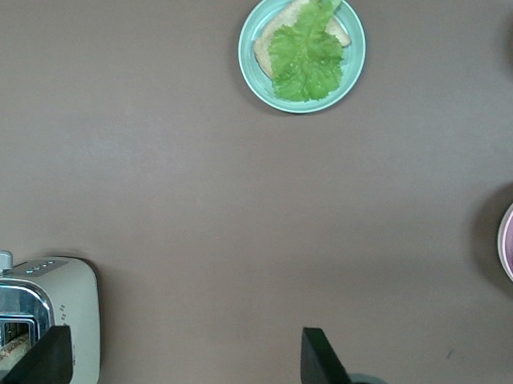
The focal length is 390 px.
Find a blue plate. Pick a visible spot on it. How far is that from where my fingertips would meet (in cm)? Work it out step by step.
Where the fingertips would meet: at (186, 351), depth ≈ 16.4 cm
Blue plate: at (266, 10), depth ≈ 63.1 cm
Ahead = object depth - fingertip depth = 63.1 - 16.4 = 46.7 cm
Right of the fingertips ≈ 10.1 cm
Down from the fingertips ≈ -37.6 cm
Straight-line distance = √(ahead² + right² + down²) = √(46.7² + 10.1² + (-37.6)²) = 60.8 cm
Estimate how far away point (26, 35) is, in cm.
67.7
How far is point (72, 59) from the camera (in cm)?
67.3
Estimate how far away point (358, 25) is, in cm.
61.5
